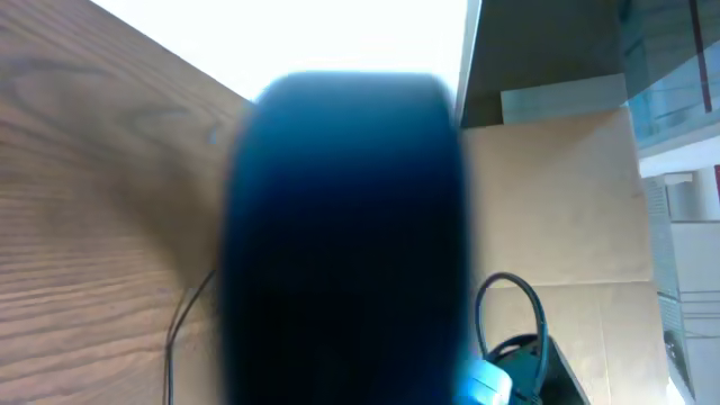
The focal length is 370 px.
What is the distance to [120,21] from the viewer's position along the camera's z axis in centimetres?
37.6

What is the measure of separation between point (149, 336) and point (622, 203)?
96.9 cm

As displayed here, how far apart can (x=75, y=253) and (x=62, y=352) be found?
79mm

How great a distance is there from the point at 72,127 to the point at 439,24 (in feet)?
1.357

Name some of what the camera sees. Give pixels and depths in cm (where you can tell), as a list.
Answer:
- cardboard box [564, 192]: 87.6 cm
- phone [349, 225]

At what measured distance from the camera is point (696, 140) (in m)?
2.464

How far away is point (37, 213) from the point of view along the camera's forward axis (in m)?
0.280

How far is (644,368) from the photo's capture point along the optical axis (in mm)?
831

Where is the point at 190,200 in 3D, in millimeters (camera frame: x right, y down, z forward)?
(-218, -2, 459)

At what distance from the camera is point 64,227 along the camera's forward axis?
29.9 cm

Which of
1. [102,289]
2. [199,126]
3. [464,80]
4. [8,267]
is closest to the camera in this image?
[8,267]

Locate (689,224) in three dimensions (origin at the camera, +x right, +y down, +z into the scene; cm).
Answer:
(267.9, 17.9, 297.3)

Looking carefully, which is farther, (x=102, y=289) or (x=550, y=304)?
(x=550, y=304)

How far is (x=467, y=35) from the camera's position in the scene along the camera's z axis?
50.5 centimetres

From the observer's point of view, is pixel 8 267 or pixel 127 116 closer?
pixel 8 267

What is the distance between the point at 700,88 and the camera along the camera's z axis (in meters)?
2.565

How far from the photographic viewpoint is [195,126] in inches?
18.92

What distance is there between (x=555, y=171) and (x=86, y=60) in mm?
907
